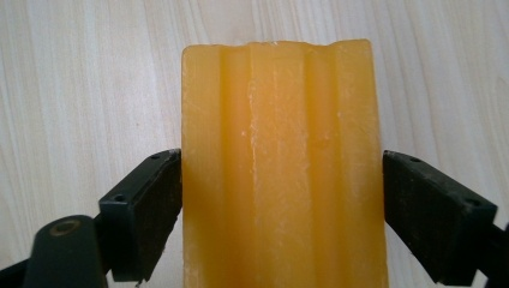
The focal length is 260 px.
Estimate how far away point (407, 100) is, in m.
0.175
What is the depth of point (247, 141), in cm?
8.0
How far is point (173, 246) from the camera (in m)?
0.172
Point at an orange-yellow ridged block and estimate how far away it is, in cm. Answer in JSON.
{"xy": [281, 157], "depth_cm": 9.2}
